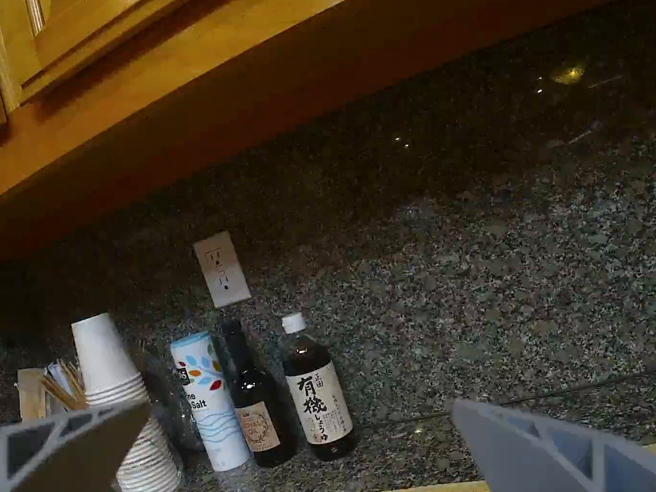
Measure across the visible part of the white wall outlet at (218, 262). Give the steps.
Actual size ≈ 11.1 cm
Edges: (209, 236), (233, 302)
Apparent size = √((233 - 209)² + (302 - 236)²) = 70 px
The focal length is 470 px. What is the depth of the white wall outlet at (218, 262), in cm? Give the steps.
Depth = focal length · actual size / apparent size = 470 · 11.1 / 70 = 74.5 cm
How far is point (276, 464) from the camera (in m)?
0.670
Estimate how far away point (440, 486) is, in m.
0.474
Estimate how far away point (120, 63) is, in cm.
42.0
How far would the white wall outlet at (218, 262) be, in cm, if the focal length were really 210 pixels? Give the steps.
Depth = focal length · actual size / apparent size = 210 · 11.1 / 70 = 33.3 cm
